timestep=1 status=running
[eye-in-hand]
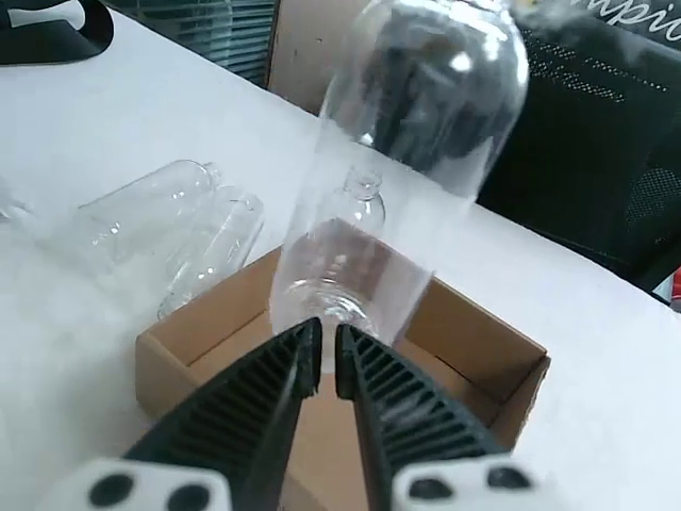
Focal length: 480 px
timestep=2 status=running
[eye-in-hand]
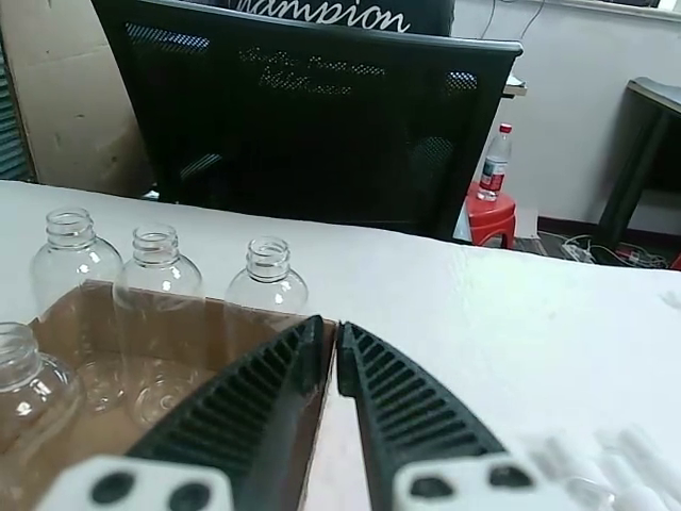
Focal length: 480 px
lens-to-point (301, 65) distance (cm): 51.4
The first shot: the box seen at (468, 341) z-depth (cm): 29.3
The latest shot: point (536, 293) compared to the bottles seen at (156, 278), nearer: bottles seen at (156, 278)
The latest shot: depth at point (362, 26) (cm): 77.8
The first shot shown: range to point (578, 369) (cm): 34.6
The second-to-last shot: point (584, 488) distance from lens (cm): 27.5
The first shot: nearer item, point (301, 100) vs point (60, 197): point (60, 197)
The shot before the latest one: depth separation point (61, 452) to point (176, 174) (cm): 17.7
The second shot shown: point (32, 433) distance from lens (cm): 14.8
